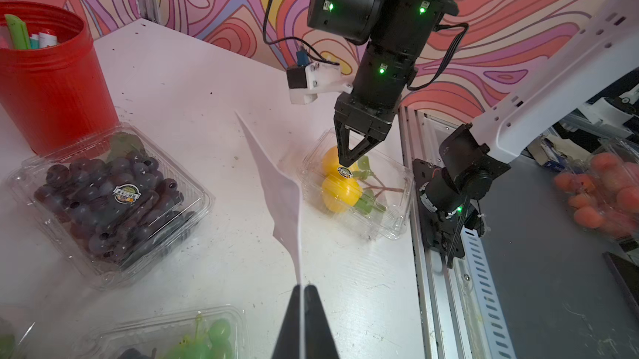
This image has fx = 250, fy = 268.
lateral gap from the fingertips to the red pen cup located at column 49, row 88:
left by 285 mm
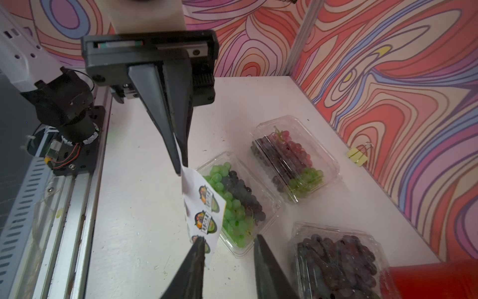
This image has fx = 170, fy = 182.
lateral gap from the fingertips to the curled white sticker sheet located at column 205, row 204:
left by 20 mm
